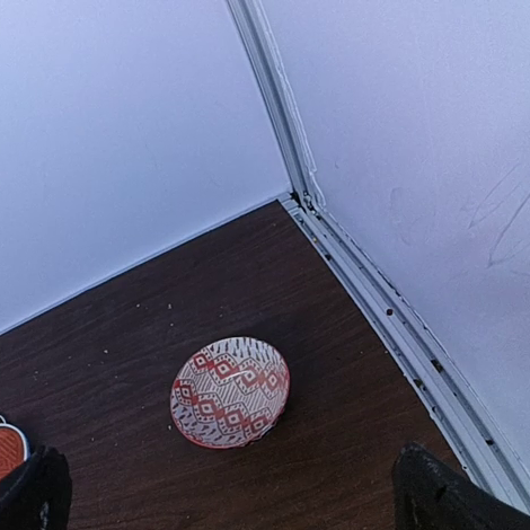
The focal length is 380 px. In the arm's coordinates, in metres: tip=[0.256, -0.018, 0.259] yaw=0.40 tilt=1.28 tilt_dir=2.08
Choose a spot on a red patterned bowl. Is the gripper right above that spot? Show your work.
Red patterned bowl: at (229, 395)
Spot straight below the gripper: below the image
Offset right in the image ~ -0.083 m
Offset up in the image ~ 0.168 m
Image right, in the arm's axes = (cos(yaw), sin(yaw)) = (cos(0.40), sin(0.40)) = (0.921, 0.389)
Image up, in the arm's axes = (-sin(yaw), cos(yaw)) = (-0.389, 0.921)
Move = offset right * image right + offset up * image up = -0.083 * (0.921, 0.389) + 0.168 * (-0.389, 0.921) = (-0.142, 0.122) m
Goal = tip + move = (0.256, -0.018) + (-0.142, 0.122) = (0.114, 0.104) m
Length of the move = sqrt((-0.142)**2 + 0.122**2) = 0.187 m
Lined up (within 0.02 m)? 0.187 >= 0.02, so no
